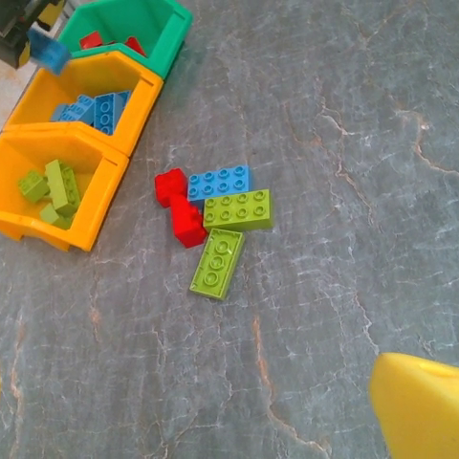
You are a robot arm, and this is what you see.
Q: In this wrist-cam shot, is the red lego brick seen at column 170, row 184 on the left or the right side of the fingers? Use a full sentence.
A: Measured against the claw, the red lego brick seen at column 170, row 184 lies left.
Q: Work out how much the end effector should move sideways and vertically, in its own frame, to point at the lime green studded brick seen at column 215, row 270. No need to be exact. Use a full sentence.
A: The alignment correction needed for the lime green studded brick seen at column 215, row 270 in the end effector's frame is 3 cm right and 11 cm down.
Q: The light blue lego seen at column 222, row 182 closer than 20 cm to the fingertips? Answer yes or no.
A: no
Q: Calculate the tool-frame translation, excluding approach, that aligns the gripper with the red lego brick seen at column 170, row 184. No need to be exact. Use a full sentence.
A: To line the gripper up with the red lego brick seen at column 170, row 184 in its own frame, it should move 1 cm left and 6 cm down.
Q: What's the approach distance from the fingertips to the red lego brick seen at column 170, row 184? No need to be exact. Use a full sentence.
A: Moving straight along its axis, the tool tip reaches the level of the red lego brick seen at column 170, row 184 after 31 cm.
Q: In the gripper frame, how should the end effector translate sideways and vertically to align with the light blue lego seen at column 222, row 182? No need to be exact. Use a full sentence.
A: To line the gripper up with the light blue lego seen at column 222, row 182 in its own frame, it should move 4 cm right and 5 cm down.
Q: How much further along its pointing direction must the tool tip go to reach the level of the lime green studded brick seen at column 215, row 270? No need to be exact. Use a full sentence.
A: The approach depth from the fingertips to the lime green studded brick seen at column 215, row 270 is about 22 cm.
